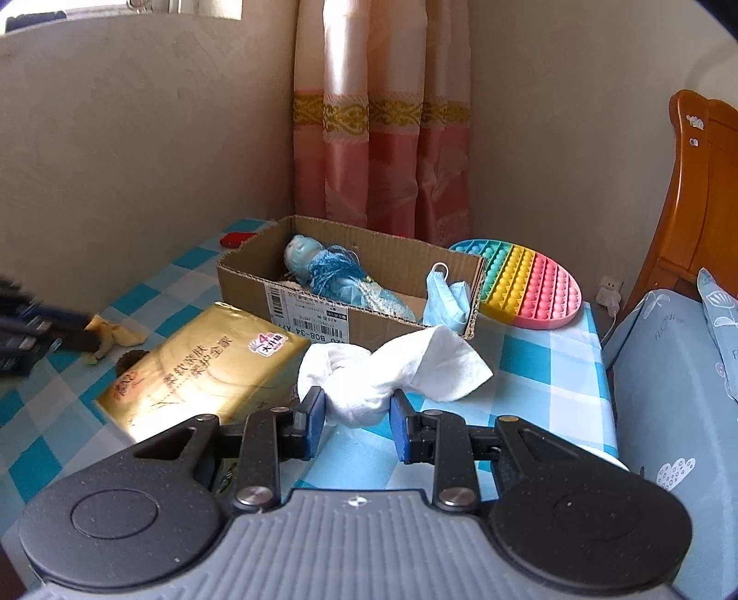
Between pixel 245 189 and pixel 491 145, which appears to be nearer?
pixel 245 189

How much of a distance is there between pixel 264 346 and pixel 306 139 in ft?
1.641

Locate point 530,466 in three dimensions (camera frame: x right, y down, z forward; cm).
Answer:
(3.7, 3.2, 6.2)

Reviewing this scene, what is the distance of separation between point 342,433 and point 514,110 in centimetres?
100.1

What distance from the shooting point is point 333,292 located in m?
0.340

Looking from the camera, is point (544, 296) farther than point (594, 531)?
Yes

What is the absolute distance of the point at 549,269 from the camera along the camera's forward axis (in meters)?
0.437

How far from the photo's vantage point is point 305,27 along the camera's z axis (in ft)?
1.463

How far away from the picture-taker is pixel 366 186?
54.0cm

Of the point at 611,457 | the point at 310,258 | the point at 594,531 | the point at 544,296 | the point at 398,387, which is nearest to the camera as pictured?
the point at 594,531

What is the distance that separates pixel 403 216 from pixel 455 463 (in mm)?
620

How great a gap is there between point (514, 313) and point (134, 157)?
0.486 m

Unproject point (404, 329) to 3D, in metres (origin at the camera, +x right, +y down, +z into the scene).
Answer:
(0.032, 0.008, 0.243)

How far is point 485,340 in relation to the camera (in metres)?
0.332

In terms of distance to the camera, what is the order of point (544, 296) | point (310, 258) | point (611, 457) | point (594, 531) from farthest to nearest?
point (544, 296) → point (310, 258) → point (611, 457) → point (594, 531)

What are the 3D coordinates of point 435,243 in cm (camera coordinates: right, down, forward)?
(17.9, -17.5, 78.6)

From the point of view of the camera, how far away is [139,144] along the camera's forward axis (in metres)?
0.319

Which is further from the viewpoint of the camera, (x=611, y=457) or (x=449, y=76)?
(x=449, y=76)

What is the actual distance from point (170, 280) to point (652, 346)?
3.310 feet

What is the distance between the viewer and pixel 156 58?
0.276 metres

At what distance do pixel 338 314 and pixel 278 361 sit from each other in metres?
0.064

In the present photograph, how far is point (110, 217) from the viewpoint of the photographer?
0.320 metres

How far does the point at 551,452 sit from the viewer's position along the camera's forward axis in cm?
7.3
